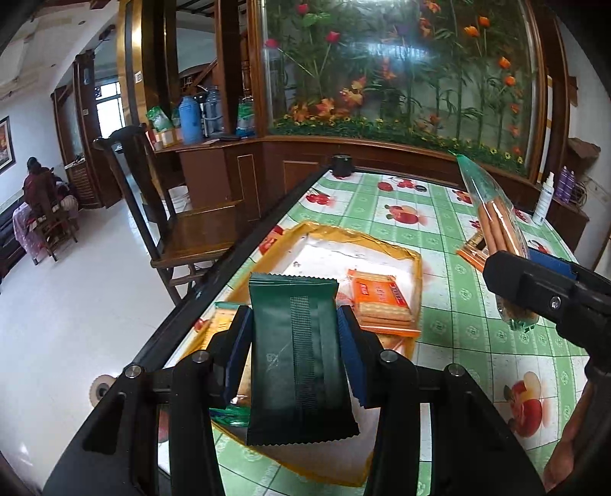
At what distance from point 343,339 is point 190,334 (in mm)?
199

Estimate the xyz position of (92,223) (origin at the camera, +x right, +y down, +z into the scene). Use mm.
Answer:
(-2668, -356, 2262)

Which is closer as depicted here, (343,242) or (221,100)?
(343,242)

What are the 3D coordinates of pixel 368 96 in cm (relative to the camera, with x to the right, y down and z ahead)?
(40.9, -84.2, 104.1)

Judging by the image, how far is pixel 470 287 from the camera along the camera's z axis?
27.5 cm

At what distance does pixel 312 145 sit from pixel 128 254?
1.711 meters

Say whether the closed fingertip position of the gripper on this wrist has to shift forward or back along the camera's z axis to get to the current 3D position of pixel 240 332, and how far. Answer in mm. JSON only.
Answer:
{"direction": "back", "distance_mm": 32}

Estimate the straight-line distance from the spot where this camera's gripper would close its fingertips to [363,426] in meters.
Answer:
0.132

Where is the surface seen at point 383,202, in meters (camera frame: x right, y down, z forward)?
(0.203, -0.109, 0.500)

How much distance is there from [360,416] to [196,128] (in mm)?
1726

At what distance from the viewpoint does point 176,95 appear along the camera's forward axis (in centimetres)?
155.5

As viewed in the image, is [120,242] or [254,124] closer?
[254,124]

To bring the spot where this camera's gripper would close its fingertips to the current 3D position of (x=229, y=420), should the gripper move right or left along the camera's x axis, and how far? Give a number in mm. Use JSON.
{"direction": "left", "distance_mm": 48}

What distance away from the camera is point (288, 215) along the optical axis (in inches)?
17.11

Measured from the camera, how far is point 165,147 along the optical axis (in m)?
1.489

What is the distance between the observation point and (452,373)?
62 millimetres

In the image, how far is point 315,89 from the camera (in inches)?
43.95

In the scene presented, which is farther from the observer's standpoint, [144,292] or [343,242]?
[144,292]

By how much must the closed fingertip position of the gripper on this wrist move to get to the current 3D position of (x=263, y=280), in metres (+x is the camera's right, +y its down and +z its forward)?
(-0.017, -0.017, 0.004)

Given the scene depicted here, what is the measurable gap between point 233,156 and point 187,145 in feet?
1.289

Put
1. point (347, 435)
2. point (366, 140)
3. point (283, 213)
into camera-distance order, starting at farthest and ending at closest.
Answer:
point (366, 140)
point (283, 213)
point (347, 435)

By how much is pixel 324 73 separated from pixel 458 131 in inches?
32.86

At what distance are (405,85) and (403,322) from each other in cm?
131.7

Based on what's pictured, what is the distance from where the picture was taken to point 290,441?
75 mm

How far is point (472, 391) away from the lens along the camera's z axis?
0.050 meters

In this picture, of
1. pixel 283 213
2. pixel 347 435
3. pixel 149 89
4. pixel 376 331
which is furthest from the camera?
pixel 149 89

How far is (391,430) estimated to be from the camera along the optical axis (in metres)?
0.046
